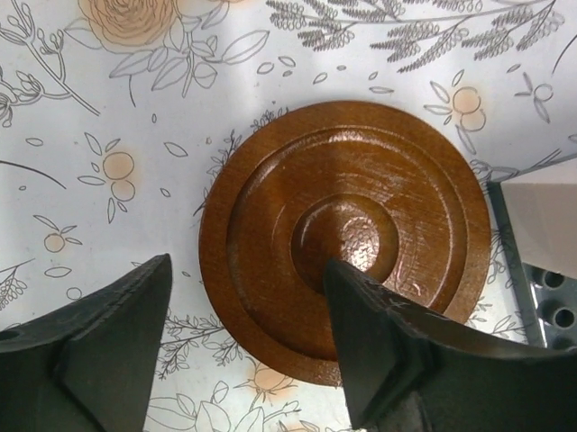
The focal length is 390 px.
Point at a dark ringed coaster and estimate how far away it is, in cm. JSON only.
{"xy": [374, 180], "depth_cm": 14.5}
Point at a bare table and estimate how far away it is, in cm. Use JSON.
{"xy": [4, 135], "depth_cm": 15.5}
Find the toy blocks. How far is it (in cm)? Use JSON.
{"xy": [572, 216], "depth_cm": 11.2}
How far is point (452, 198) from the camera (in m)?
0.143
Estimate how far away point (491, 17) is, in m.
0.145
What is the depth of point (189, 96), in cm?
15.1
